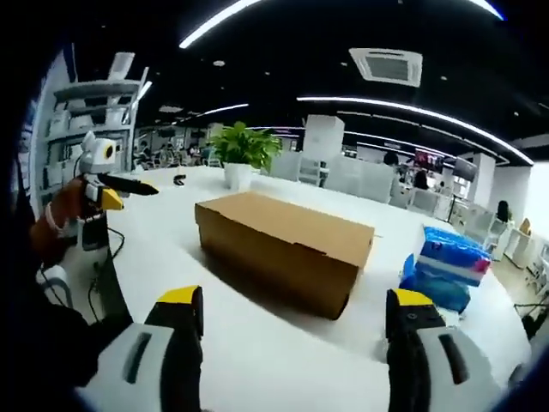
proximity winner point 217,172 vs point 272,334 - Point 272,334
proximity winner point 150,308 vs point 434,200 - Point 150,308
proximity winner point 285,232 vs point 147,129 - Point 285,232
